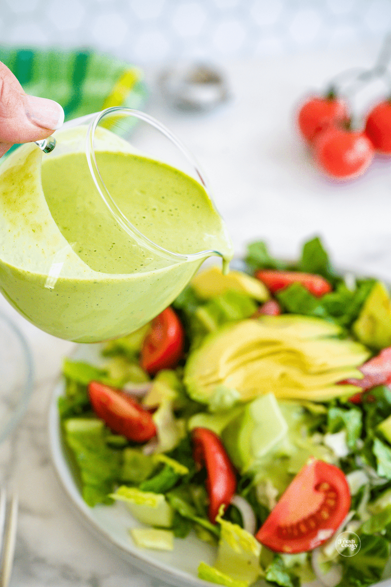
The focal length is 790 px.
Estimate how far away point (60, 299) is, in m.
0.30
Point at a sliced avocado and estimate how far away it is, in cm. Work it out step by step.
Pixel: (273, 361)
Edge pixels: (185, 365), (370, 354)
Size in the image = √((370 − 185)² + (365 − 354)²) = 185 px
True size ≈ 9.2 cm
Distance from the camera = focal length × true size / size in the image = 790 × 9.2 / 185 = 39.3 cm
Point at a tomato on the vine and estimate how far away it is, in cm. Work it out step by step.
Pixel: (307, 510)
Edge pixels: (273, 550), (341, 471)
Size in the image = √((341 − 273)² + (550 − 471)²) = 104 px
True size ≈ 4.6 cm
Distance from the camera = focal length × true size / size in the image = 790 × 4.6 / 104 = 34.9 cm
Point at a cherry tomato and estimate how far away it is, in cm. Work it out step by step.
Pixel: (214, 469)
Edge pixels: (203, 428), (215, 522)
Size in the image = √((215 − 203)² + (522 − 428)²) = 95 px
True size ≈ 4.4 cm
Distance from the camera = focal length × true size / size in the image = 790 × 4.4 / 95 = 36.6 cm
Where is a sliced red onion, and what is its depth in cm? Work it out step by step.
Pixel: (245, 513)
Edge pixels: (237, 495), (254, 532)
Size in the image = √((254 − 237)² + (532 − 495)²) = 41 px
True size ≈ 1.9 cm
Distance from the camera = focal length × true size / size in the image = 790 × 1.9 / 41 = 36.6 cm
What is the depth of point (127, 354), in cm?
43.0
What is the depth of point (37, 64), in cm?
59.1
